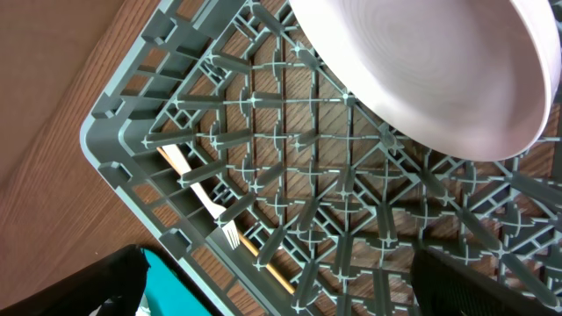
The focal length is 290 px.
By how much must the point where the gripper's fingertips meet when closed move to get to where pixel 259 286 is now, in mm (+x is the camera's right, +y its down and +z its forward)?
(-21, 110, 222)

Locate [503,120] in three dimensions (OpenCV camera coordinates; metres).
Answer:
(0.128, -0.021, 0.161)

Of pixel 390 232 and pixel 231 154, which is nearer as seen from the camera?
pixel 390 232

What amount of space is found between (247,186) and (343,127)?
13.6 cm

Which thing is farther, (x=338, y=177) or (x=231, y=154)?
(x=231, y=154)

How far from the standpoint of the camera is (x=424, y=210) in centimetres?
28.4

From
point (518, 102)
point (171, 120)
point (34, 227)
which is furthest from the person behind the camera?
point (34, 227)

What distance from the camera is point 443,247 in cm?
29.1

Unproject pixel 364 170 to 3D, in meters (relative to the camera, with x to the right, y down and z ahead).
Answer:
(0.092, 0.015, 0.302)

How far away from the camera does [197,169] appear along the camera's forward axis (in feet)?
1.00

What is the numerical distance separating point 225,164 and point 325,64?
0.16 meters

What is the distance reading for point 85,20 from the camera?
14.47 inches

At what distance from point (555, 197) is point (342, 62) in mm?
219

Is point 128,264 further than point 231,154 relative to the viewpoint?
No

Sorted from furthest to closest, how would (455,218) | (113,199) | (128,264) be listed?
(113,199) > (455,218) > (128,264)

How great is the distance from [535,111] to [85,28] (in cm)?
47.4

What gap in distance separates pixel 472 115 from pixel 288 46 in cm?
19.4

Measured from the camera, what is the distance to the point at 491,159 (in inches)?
6.82

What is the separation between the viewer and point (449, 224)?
29.2 cm

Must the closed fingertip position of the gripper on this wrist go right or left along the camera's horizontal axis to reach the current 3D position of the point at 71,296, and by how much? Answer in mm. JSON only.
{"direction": "left", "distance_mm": 45}

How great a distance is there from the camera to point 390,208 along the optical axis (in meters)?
0.29

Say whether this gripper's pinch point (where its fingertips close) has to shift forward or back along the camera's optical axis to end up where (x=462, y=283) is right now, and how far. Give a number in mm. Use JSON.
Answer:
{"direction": "back", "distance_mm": 25}

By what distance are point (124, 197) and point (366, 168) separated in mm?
250

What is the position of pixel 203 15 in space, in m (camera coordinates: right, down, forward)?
(-0.076, -0.142, 0.284)

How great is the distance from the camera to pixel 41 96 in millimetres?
413

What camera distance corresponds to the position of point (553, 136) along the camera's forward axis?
9.85 inches

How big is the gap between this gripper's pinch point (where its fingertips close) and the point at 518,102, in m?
0.15
